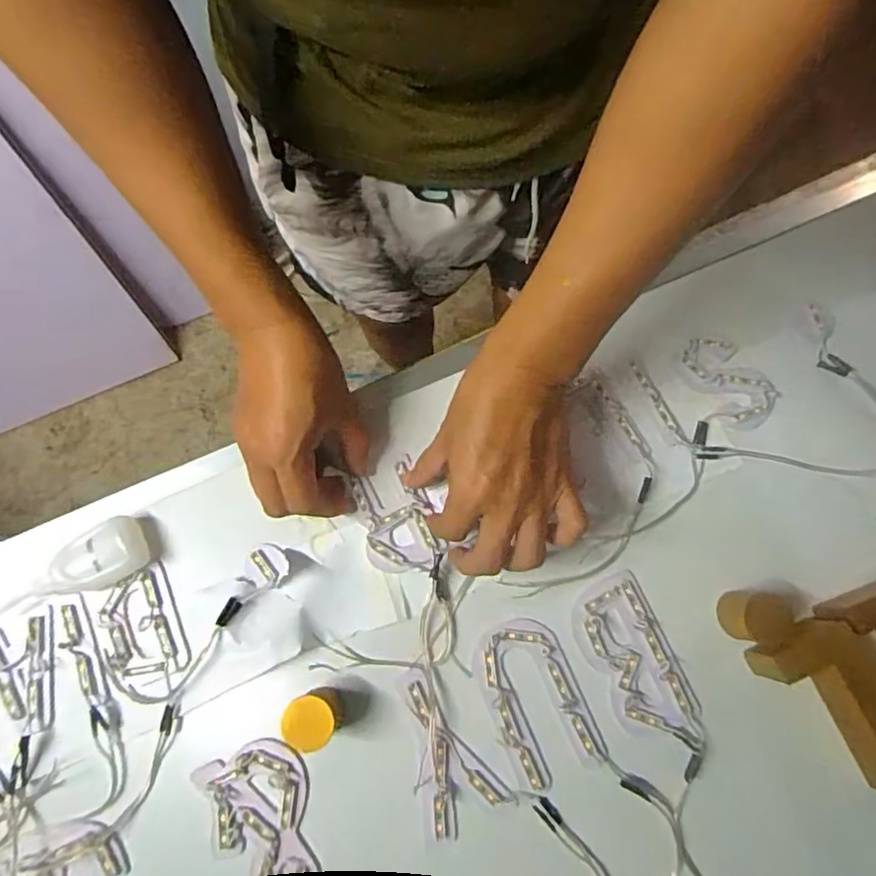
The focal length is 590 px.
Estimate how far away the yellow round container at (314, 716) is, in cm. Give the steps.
Endpoints: (310, 691), (310, 753)
Real span ~ 4.1 cm
Span in the image = 753 - 691 = 62 px
Distance from the camera = focal length * real span / span in the image = 590 * 4.1 / 62 = 39.0 cm
